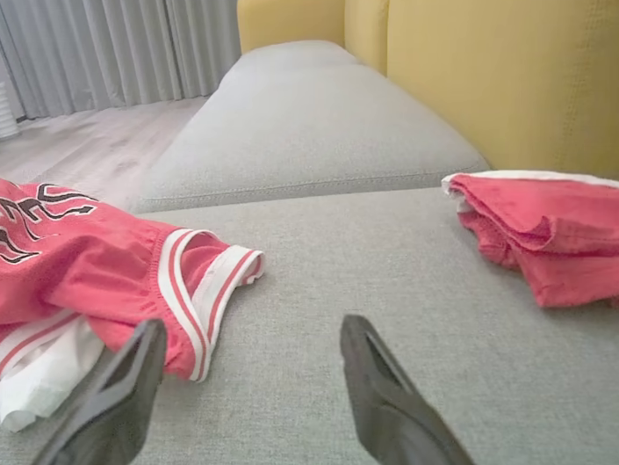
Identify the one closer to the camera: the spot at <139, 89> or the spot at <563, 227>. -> The spot at <563, 227>.
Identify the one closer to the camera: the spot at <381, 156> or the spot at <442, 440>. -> The spot at <442, 440>.
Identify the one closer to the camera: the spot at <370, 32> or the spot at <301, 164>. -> The spot at <301, 164>.
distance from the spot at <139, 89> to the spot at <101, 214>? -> 374.7 cm.
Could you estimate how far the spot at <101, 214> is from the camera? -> 28.4 cm.
